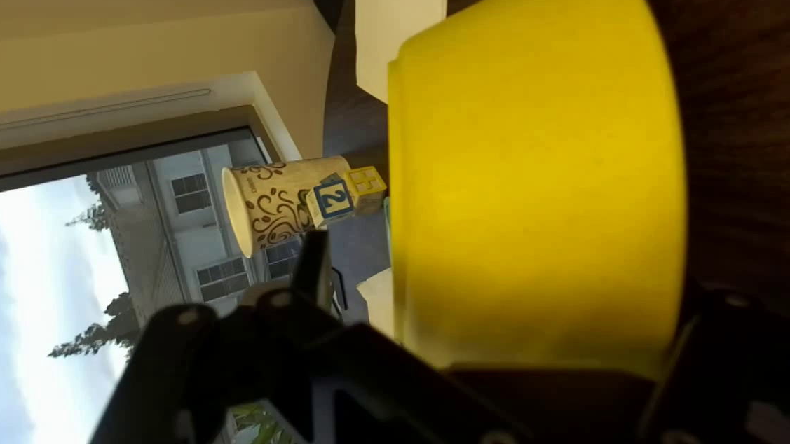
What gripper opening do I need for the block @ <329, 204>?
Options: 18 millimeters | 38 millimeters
38 millimeters
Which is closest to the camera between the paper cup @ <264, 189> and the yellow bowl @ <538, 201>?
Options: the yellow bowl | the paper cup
the yellow bowl
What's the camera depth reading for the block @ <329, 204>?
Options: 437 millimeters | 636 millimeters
437 millimeters
